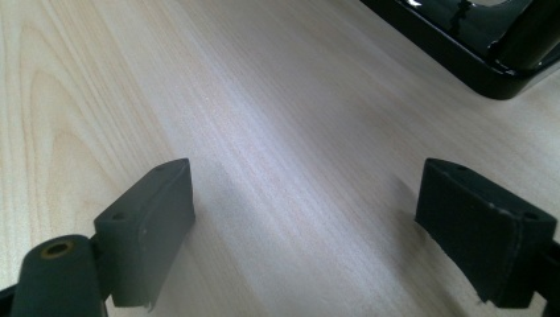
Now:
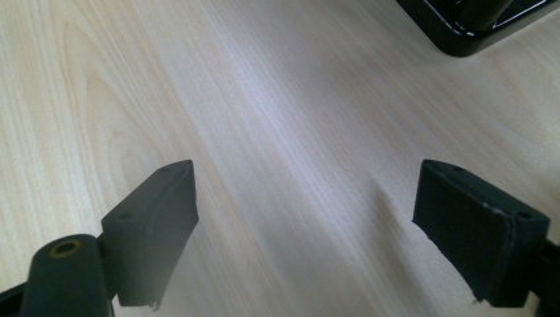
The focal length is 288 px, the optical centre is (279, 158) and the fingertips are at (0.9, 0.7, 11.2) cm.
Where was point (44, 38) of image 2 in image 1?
[5, 88]
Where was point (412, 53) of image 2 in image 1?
[448, 97]
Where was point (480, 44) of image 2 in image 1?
[522, 85]
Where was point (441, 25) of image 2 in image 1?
[477, 65]
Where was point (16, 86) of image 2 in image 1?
out of view
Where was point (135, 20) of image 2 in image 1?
[123, 66]
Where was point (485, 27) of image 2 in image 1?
[530, 65]
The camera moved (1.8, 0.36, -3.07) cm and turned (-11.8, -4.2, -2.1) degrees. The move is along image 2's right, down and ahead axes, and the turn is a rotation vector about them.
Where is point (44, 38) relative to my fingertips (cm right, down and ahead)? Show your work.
Same point in image 1: (5, 88)
Lens distortion: small
Corrected for the turn = (5, 88) rotated by (11.8, 4.2, 2.1) degrees = (28, 18)
Disparity in y = 18 - 38 = -20 px
Pixels from centre = 18 - 158 = -140 px
Depth = (focal length * move down - pixels from centre * move ahead) / disparity = (288 * 0.36 - (-140) * (-3.07)) / (-20) = (103.68 - 429.8) / (-20) = -326.12 / (-20) = 16.3 cm
Right of the camera ~ -13.5 cm
Down from the camera ~ -6.8 cm
Offset = (right, down, depth) - fingertips = (-13.5, -6.8, 16.3) - (0.9, 0.7, 11.2) = (-14.4, -7.5, 5.1) cm
Would the fingertips close on that exact spot? no
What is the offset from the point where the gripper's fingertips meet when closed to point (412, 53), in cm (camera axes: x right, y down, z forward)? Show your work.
Same point in image 1: (448, 97)
Lens distortion: small
Corrected for the turn = (448, 97) rotated by (11.8, 4.2, 2.1) degrees = (494, 34)
Disparity in x = 494 - 412 = 82 px
Pixels from centre = 494 - 279 = 215 px
Depth = (focal length * move right - pixels from centre * move ahead) / disparity = (288 * 1.8 - 215 * (-3.07)) / 82 = (518.4 - (-660.05)) / 82 = 1178.45 / 82 = 14.4 cm
Right of the camera = (x - centre x) * depth / focal length = (412 - 279) * 14.4 / 288 = 6.7 cm
Down from the camera = (y - centre y) * depth / focal length = (53 - 158) * 14.4 / 288 = -5.2 cm
Offset = (right, down, depth) - fingertips = (6.7, -5.2, 14.4) - (0.9, 0.7, 11.2) = (5.8, -5.9, 3.2) cm
Would the fingertips close on that exact spot? no
